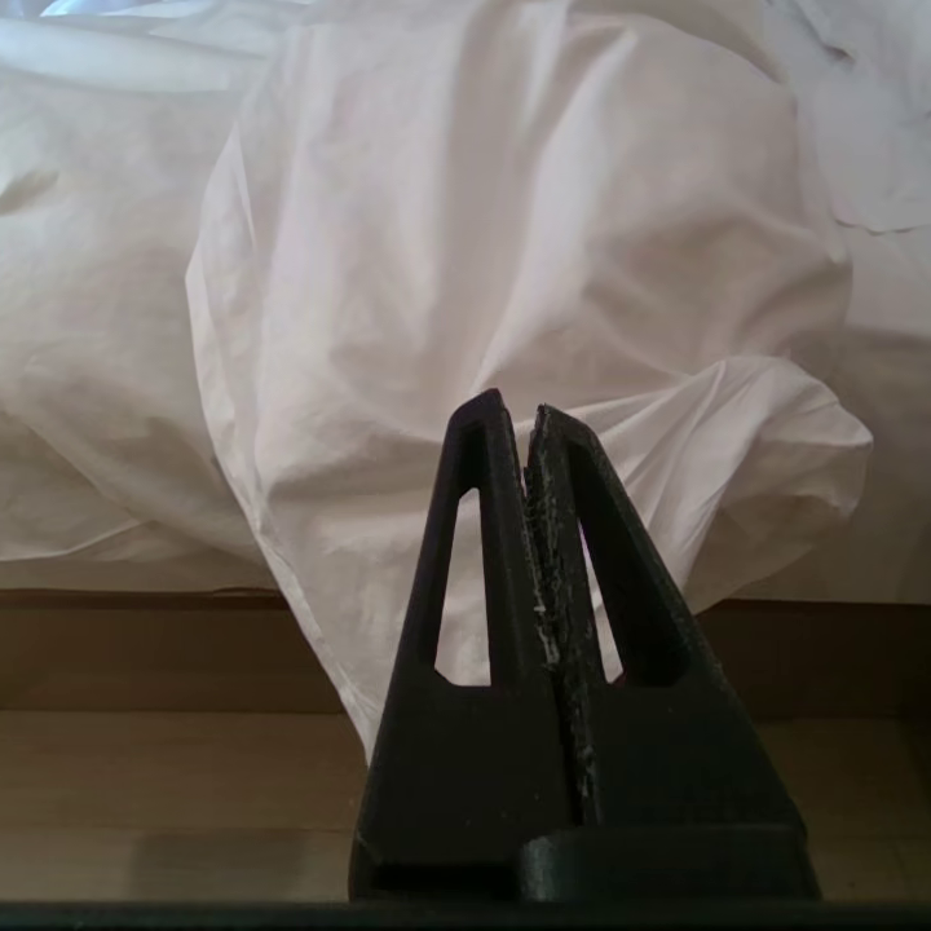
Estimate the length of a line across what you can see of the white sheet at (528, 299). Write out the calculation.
Actual size ≈ 31.3 cm
Opposite edges: (211, 430), (802, 188)
Apparent size = √((802 - 211)² + (430 - 188)²) = 639 px
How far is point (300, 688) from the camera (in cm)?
86.1
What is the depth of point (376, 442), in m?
0.341
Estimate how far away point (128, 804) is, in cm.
84.3
